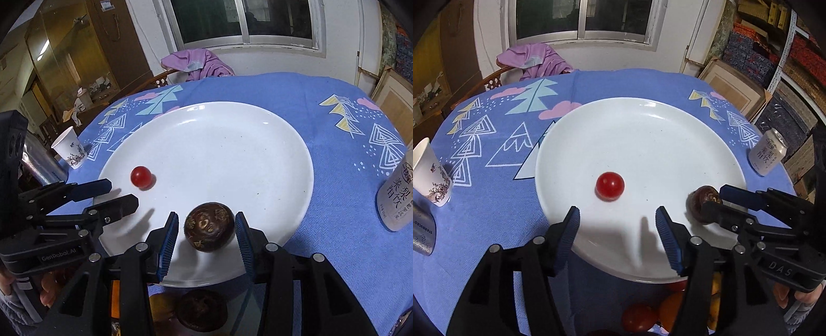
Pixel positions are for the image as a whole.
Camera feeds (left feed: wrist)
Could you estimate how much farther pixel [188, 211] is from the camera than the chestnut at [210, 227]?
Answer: Approx. 0.044 meters.
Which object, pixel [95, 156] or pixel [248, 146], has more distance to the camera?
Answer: Pixel [95, 156].
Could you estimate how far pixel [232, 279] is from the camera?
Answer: Approx. 0.118 meters.
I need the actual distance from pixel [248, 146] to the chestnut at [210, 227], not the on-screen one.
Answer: Approx. 0.126 meters.
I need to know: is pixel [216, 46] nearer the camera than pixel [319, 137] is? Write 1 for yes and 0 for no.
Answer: 0
